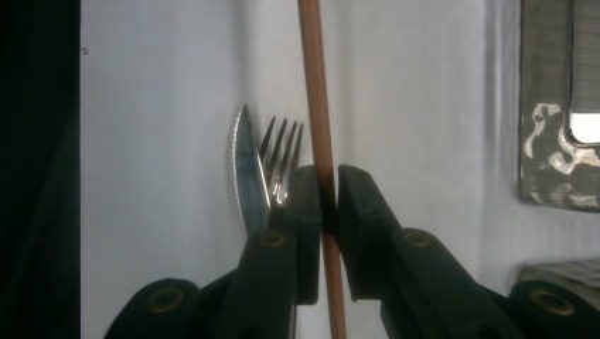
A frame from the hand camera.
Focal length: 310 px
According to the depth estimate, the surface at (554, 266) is 19 centimeters from the camera.
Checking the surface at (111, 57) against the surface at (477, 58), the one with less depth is the surface at (111, 57).
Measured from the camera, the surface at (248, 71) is 16 centimeters away.
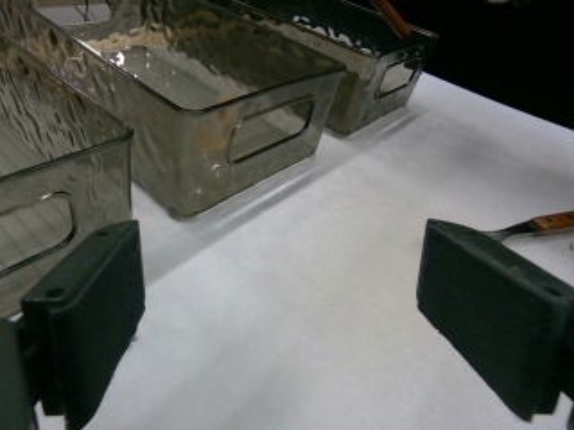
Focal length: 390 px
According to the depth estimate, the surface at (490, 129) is 46 centimeters from the camera.
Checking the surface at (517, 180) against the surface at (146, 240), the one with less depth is the surface at (146, 240).
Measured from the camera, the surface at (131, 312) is 9 centimeters away.
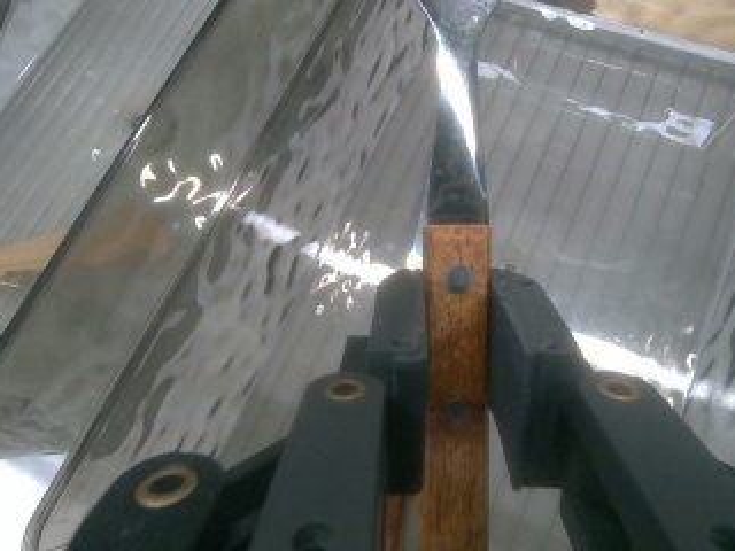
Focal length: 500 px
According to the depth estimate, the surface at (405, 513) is 9 centimeters from the camera.
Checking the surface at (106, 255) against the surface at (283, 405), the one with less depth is the surface at (106, 255).
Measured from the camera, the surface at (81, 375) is 17 centimeters away.
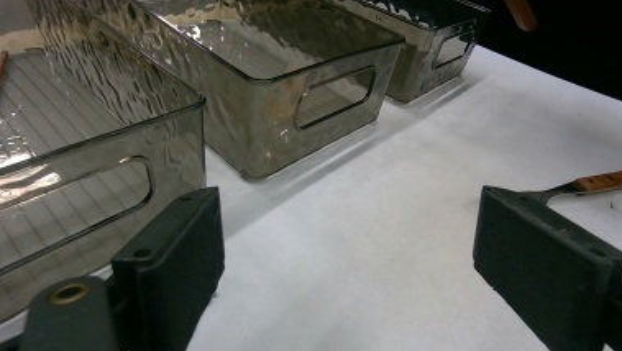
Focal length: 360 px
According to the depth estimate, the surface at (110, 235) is 17 centimeters from the camera.
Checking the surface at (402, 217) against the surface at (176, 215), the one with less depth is the surface at (176, 215).
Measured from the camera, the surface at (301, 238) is 21 centimeters away.
